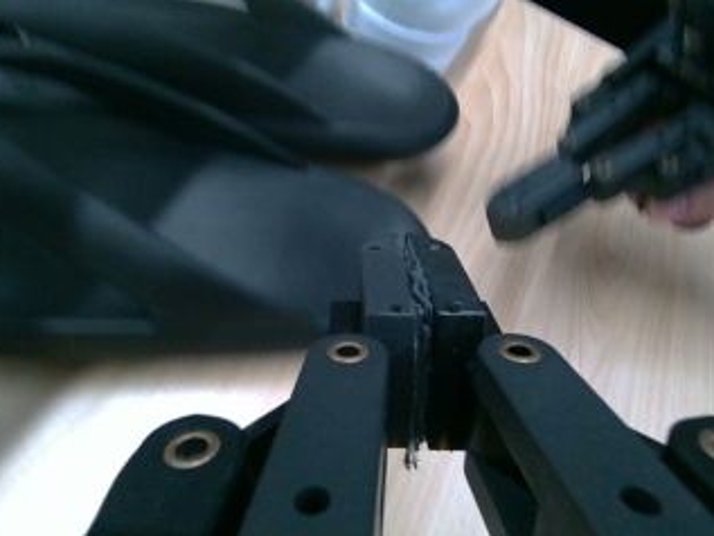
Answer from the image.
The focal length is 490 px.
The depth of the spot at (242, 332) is twenty centimetres.
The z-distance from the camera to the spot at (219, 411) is twenty centimetres.
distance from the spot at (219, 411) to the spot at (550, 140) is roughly twenty-nine centimetres
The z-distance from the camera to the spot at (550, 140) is thirty-six centimetres.
